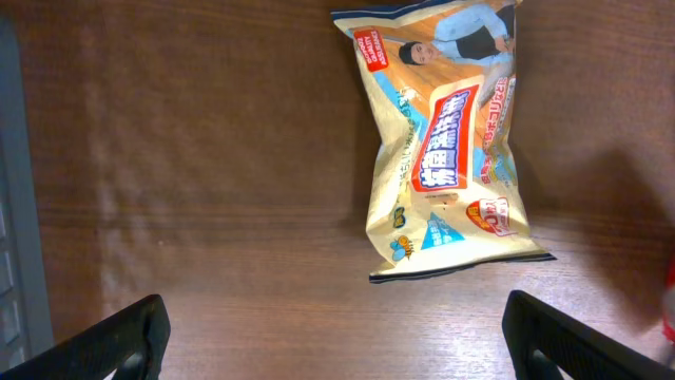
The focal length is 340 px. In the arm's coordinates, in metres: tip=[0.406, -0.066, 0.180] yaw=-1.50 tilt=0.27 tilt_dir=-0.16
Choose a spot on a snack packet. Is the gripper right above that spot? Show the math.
Snack packet: pixel (435, 45)
Going straight down, the gripper lands at: (323, 187)
Gap right in the picture ≈ 0.072 m
Gap up in the picture ≈ 0.103 m
Picture right, in the arm's axes = (cos(yaw), sin(yaw)) = (cos(-1.50), sin(-1.50)) = (0.071, -0.997)
Picture up, in the arm's axes = (-sin(yaw), cos(yaw)) = (0.997, 0.071)
Move = gap right × picture right + gap up × picture up = 0.072 × (0.071, -0.997) + 0.103 × (0.997, 0.071) = (0.108, -0.064) m
Goal = tip + move = (0.406, -0.066) + (0.108, -0.064) = (0.514, -0.130) m
Length of the move = √(0.108² + (-0.064)²) = 0.126 m
Lined up (within 0.02 m)? 0.126 ≥ 0.02, so no
